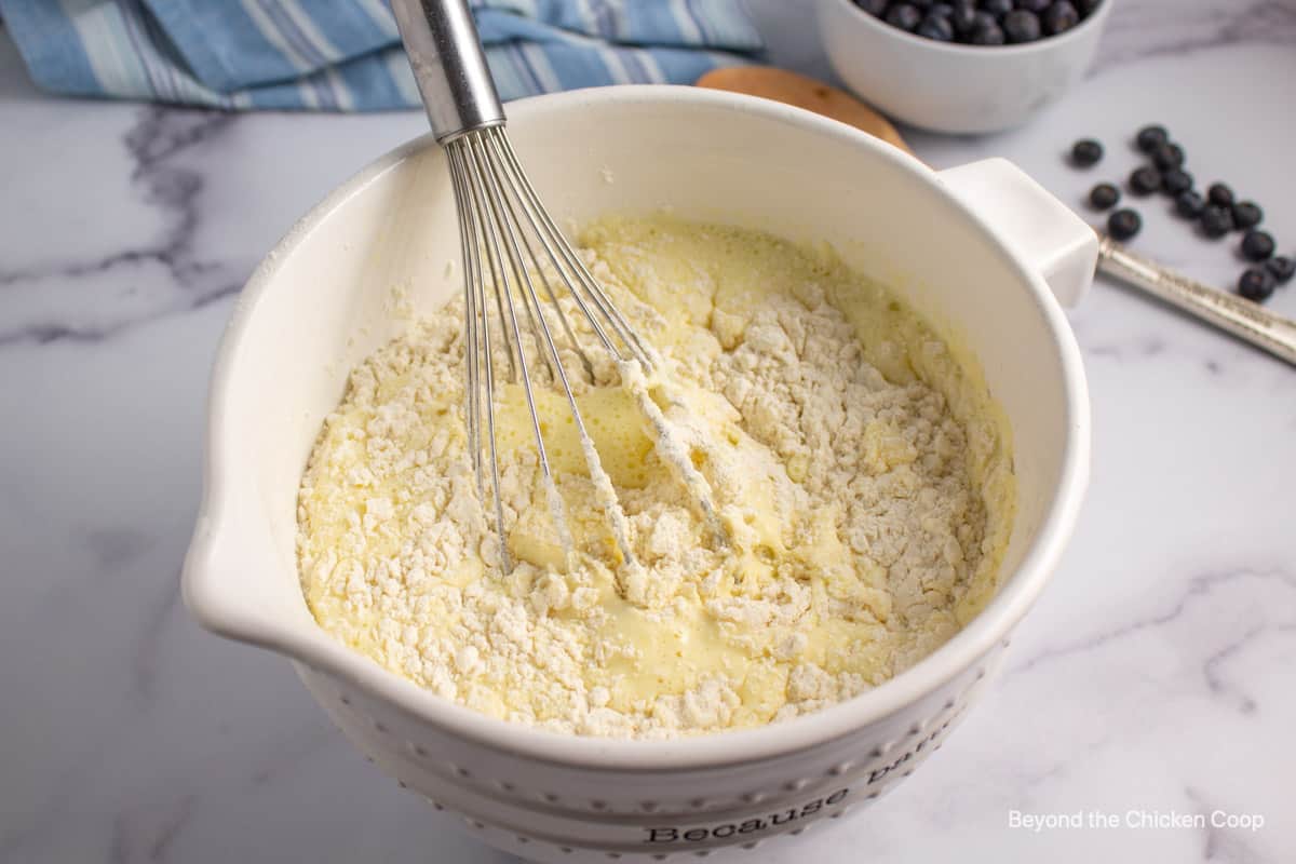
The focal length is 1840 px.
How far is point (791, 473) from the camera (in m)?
0.510
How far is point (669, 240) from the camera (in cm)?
56.6
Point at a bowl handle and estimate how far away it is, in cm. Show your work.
Position in the image: (1029, 223)
Opposite edges: (960, 164), (1093, 281)
Size in pixels = sqrt((1093 - 960)^2 + (281 - 164)^2) = 177 px
Real size ≈ 4.8 cm
Depth = focal length * real size / size in pixels = 1840 * 4.8 / 177 = 49.9 cm
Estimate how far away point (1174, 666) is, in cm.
55.9
